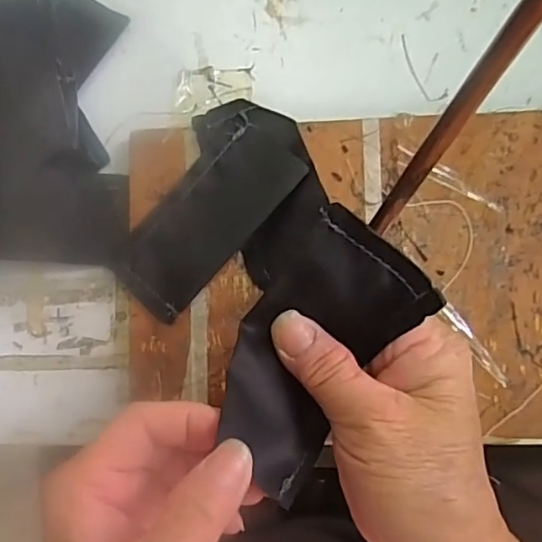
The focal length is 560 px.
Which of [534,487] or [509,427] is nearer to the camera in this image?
[509,427]

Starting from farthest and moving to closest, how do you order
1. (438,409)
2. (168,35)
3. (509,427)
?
1. (168,35)
2. (509,427)
3. (438,409)

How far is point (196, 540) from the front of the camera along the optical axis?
0.516ft

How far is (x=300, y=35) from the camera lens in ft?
1.16

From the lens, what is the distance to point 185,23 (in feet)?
1.15

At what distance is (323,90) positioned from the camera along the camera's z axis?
1.137 ft

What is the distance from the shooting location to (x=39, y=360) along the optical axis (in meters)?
0.31

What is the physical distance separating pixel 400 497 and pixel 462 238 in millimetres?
170

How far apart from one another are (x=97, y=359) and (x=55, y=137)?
13.3cm

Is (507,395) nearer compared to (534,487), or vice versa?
(507,395)

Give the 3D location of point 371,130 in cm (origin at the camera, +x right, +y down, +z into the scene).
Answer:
(5.3, -7.7, 33.3)

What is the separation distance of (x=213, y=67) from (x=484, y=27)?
0.16 m

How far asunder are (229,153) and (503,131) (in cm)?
15.0

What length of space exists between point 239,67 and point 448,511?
0.27 meters

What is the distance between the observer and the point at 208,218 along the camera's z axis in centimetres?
31.1

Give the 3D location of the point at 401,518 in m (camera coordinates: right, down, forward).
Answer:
(0.044, 0.087, 0.196)

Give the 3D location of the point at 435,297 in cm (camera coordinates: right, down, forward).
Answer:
(5.5, 1.0, 20.6)

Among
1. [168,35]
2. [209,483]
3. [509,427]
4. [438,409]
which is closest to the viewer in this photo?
[209,483]

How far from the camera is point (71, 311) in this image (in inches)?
12.45

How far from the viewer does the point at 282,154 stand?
32.0 centimetres

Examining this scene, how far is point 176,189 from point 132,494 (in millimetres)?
185

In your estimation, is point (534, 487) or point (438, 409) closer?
point (438, 409)

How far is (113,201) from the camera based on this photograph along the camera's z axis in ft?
1.05
